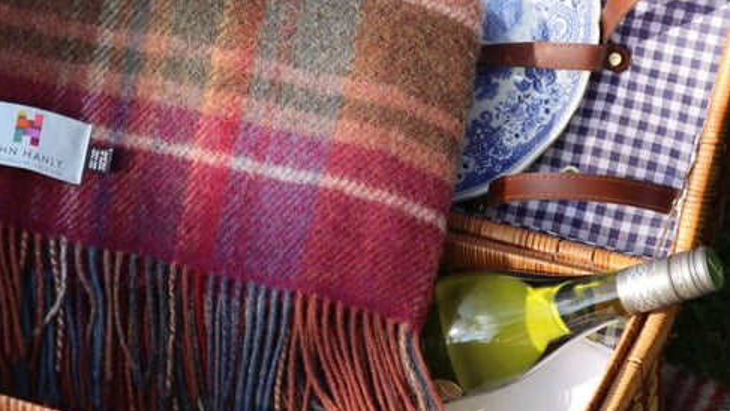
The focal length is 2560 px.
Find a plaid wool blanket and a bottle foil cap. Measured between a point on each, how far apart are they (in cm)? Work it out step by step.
Plaid wool blanket: at (191, 183), depth ≈ 166.3 cm
Bottle foil cap: at (669, 281), depth ≈ 159.5 cm
Difference across the image ≈ 30.5 cm
Depth difference = 166.3 - 159.5 = 6.8 cm
Total distance = sqrt(difference across the image^2 + depth difference^2) = sqrt(30.5^2 + 6.8^2) = 31.2 cm
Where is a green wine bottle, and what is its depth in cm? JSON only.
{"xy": [546, 314], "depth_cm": 168.6}
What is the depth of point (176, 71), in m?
1.68
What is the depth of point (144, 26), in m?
1.69
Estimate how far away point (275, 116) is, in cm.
166.8
